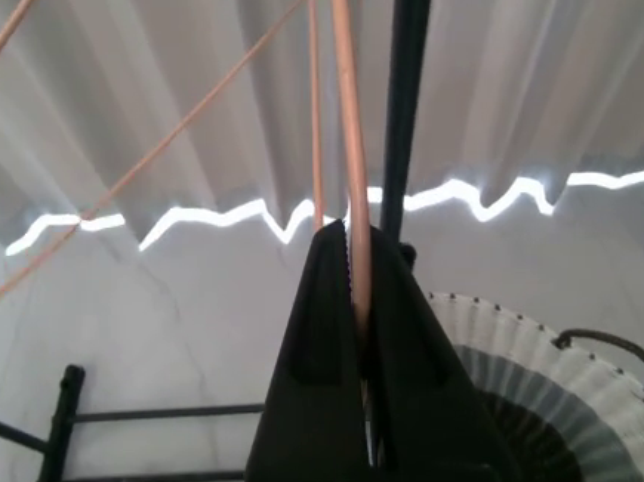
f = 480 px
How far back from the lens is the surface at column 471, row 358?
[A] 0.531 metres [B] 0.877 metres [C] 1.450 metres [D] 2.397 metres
B
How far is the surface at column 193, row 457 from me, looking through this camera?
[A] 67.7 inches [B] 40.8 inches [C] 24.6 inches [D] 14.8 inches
B
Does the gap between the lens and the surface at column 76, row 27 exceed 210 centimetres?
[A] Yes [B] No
B
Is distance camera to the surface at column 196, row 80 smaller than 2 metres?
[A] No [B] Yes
B
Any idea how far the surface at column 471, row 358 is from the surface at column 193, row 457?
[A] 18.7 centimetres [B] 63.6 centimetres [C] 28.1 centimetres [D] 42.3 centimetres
B
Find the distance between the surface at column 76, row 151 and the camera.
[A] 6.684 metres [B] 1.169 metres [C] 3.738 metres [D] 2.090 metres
B
